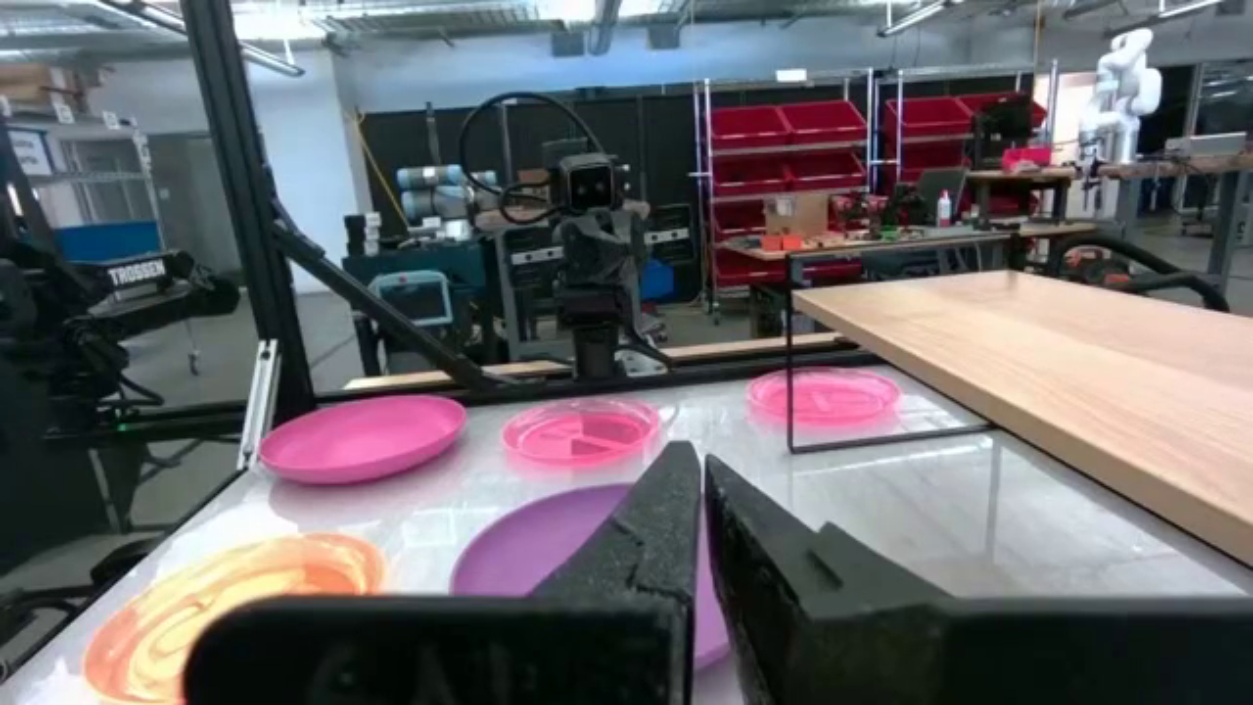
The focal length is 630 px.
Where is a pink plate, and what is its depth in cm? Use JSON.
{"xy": [367, 439], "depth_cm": 63.5}
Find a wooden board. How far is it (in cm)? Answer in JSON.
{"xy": [1111, 373], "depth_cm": 29.2}
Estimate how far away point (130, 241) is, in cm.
339.7
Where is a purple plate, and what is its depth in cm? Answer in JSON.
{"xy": [515, 551], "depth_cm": 42.4}
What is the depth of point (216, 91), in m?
0.63
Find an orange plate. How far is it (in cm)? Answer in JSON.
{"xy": [316, 564], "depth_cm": 43.0}
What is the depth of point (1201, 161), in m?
2.88
